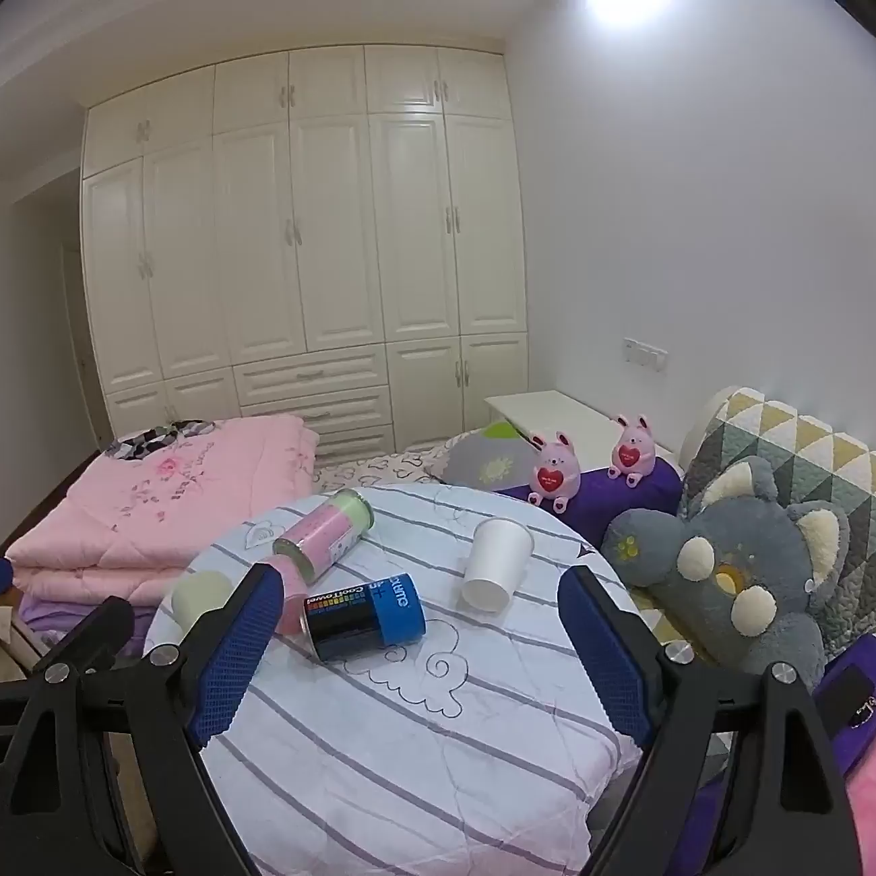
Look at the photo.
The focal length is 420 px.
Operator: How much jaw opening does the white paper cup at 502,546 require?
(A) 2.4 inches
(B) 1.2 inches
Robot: A
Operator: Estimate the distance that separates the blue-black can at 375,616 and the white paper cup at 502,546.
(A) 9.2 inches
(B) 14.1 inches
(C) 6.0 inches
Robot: C
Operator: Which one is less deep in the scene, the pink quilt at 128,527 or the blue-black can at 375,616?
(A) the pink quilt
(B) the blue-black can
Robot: B
